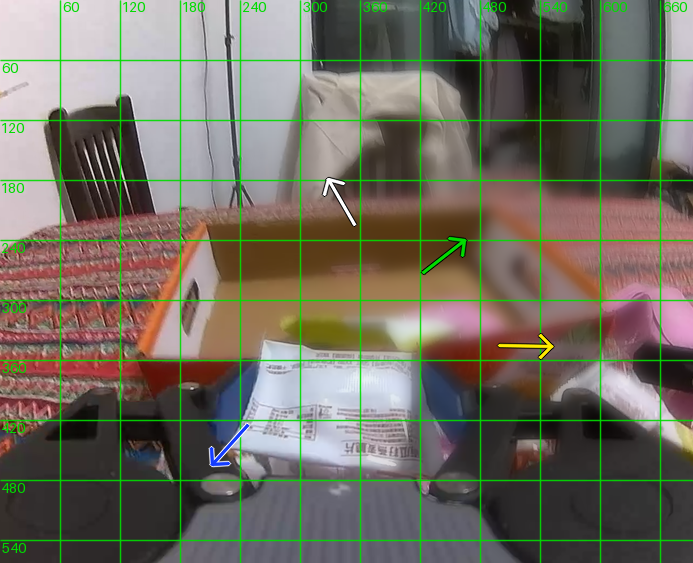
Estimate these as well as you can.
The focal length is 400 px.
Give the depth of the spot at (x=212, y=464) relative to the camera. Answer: 0.066 metres
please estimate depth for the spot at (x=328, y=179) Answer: 1.164 metres
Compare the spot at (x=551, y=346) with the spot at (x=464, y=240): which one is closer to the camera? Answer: The spot at (x=551, y=346)
